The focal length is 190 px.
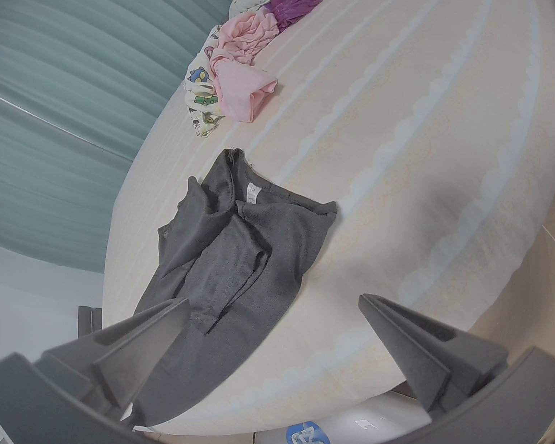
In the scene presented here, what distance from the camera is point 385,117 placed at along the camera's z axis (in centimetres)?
13.7

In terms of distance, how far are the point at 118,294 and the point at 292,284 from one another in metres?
0.68

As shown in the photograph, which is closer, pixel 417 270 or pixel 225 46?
pixel 417 270

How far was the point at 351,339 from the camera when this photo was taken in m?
0.12

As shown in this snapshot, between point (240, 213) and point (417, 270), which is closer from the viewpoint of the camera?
point (417, 270)

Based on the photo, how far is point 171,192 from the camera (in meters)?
0.37

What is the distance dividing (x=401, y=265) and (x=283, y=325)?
0.339 ft

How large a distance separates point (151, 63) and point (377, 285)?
1.73 m

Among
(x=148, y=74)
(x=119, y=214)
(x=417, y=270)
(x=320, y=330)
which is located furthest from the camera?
(x=148, y=74)

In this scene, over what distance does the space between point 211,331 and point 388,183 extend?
8.66 inches

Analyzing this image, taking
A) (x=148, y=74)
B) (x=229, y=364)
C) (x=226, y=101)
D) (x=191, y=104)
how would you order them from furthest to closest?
1. (x=148, y=74)
2. (x=191, y=104)
3. (x=226, y=101)
4. (x=229, y=364)

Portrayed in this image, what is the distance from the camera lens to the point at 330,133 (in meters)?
0.17

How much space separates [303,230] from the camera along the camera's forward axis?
147 millimetres

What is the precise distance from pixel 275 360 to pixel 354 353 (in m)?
0.07

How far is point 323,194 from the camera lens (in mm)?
158

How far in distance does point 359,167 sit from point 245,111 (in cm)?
18.9

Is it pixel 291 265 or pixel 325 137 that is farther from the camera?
pixel 325 137

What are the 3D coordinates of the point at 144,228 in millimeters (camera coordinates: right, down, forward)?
(-356, 23, 436)

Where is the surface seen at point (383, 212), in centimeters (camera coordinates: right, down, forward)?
(7.7, -0.6, 12.5)

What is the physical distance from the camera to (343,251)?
13.7 cm

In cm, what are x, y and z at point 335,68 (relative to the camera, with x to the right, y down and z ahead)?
(7.5, -18.9, 18.5)

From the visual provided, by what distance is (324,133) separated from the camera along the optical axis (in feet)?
0.57

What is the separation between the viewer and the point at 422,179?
112mm
